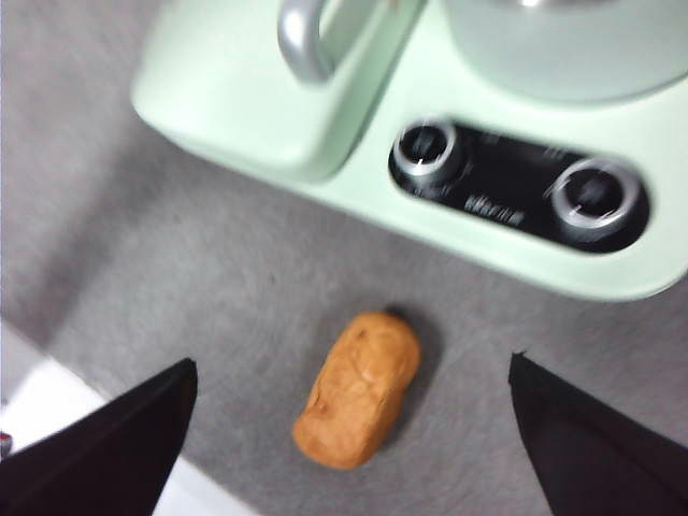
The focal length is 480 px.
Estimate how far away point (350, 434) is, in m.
0.259
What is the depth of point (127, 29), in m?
0.488
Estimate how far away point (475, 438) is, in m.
0.280
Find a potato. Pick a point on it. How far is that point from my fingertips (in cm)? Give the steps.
Where the fingertips would meet: pixel (356, 372), depth ≈ 12.3 cm
Potato: pixel (359, 388), depth ≈ 26.4 cm
Forward = object depth - fingertip depth = 26.4 - 12.3 = 14.1 cm
Right of the fingertips ≈ 0.3 cm
Down from the fingertips ≈ 4.2 cm
Distance = sqrt(forward^2 + right^2 + down^2) = sqrt(14.1^2 + 0.3^2 + 4.2^2) = 14.7 cm
